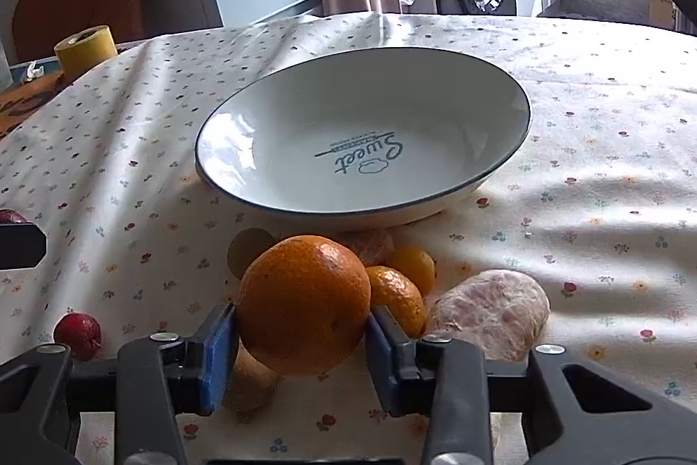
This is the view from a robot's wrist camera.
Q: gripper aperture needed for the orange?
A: 3.4 cm
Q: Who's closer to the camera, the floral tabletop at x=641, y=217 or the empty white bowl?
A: the floral tabletop
